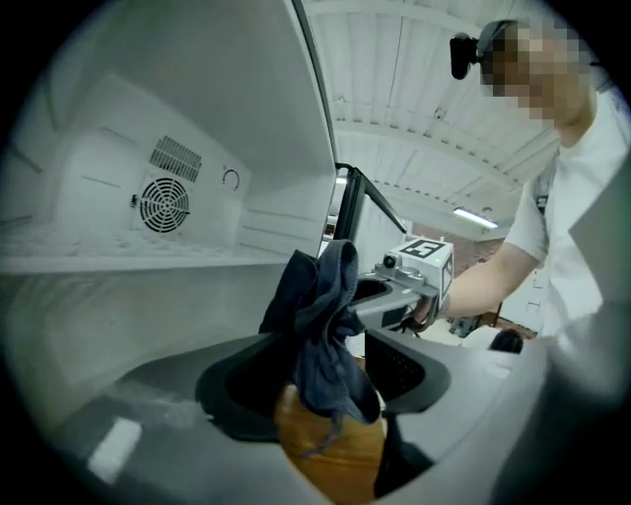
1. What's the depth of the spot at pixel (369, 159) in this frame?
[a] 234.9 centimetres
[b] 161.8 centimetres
a
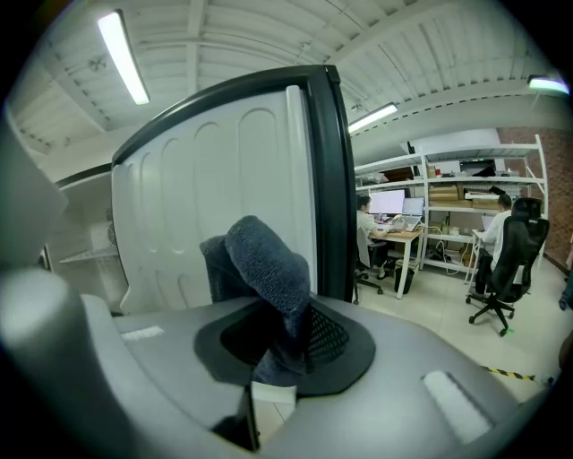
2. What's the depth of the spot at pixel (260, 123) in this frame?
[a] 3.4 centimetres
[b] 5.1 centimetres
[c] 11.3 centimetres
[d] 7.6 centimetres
c
